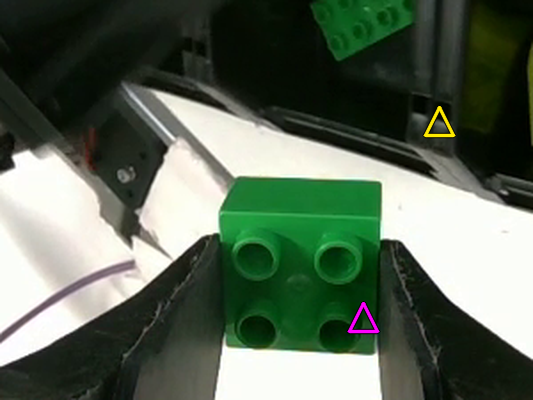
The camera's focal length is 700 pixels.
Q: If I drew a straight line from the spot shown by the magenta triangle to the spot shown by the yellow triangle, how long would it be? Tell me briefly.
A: That's roughly 11.2 centimetres.
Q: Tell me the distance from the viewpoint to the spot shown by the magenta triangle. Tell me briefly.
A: 15.2 centimetres, roughly.
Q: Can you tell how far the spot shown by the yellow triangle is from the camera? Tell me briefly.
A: That's 24.3 centimetres.
